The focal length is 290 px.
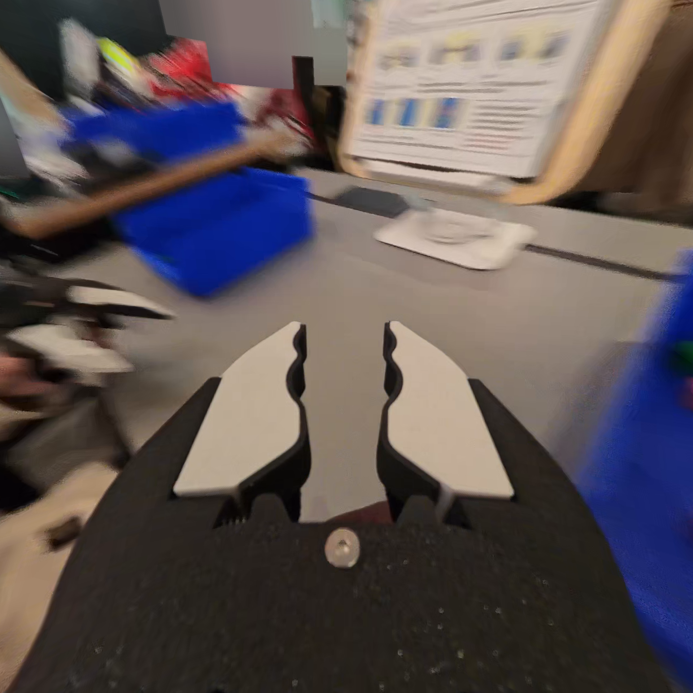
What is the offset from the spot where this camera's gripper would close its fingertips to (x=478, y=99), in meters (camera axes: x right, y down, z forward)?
(0.157, -0.284, 0.202)

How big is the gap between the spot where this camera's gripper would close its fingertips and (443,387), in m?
0.066

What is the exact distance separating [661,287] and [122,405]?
2.242 feet

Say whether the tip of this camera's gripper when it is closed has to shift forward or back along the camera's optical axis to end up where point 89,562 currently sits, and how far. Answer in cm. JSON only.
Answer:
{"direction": "back", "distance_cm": 9.3}

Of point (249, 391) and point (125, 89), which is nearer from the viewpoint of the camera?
point (249, 391)

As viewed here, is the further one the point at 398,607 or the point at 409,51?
the point at 409,51

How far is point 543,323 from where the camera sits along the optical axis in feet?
1.156

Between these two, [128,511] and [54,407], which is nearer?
[128,511]

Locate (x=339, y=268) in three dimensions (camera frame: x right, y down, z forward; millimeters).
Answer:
(-12, -135, 503)

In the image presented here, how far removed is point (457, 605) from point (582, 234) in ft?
2.020

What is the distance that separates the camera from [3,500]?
406 mm

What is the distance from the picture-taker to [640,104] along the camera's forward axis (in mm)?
1125

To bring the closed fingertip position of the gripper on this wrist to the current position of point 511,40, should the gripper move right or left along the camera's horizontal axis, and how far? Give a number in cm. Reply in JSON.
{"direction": "right", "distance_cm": 18.1}

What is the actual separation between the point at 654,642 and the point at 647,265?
0.451 meters

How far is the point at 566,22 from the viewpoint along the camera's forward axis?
0.948ft

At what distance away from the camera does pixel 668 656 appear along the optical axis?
14.3cm

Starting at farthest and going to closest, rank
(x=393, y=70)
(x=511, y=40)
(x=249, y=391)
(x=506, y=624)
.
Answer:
(x=393, y=70) → (x=511, y=40) → (x=249, y=391) → (x=506, y=624)

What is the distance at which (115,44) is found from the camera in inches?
106.77

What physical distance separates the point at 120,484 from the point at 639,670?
3.66 inches

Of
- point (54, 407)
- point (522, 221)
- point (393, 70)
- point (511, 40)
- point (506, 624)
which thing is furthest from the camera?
point (522, 221)

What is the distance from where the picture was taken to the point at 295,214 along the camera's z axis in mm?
543

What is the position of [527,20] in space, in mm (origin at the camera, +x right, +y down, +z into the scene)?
(191, -344, 307)

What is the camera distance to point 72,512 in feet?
1.128

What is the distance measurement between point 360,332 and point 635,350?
0.298 m

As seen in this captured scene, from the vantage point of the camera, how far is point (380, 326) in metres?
0.387

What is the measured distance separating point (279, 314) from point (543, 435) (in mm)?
349

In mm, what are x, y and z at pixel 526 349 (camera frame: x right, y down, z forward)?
(203, 3, 328)
